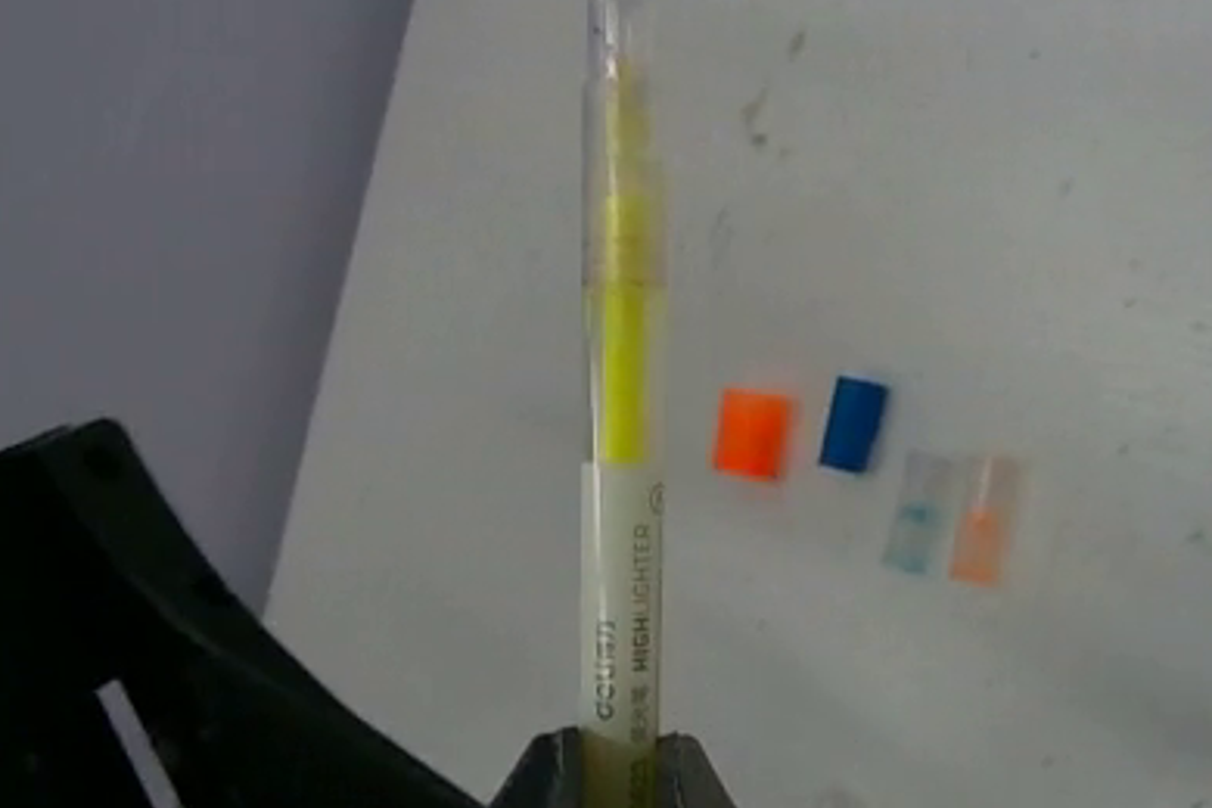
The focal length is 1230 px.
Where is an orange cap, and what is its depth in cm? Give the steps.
Position in the image: (753, 417)
Edge pixels: (743, 476), (760, 391)
Span in the image = √((760 − 743)² + (476 − 391)²) = 87 px
Actual span ≈ 3.1 cm
Depth = focal length × actual span ÷ span in the image = 1230 × 3.1 ÷ 87 = 43.8 cm
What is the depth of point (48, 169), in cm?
63.1
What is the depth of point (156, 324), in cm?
69.2
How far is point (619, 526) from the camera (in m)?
0.14
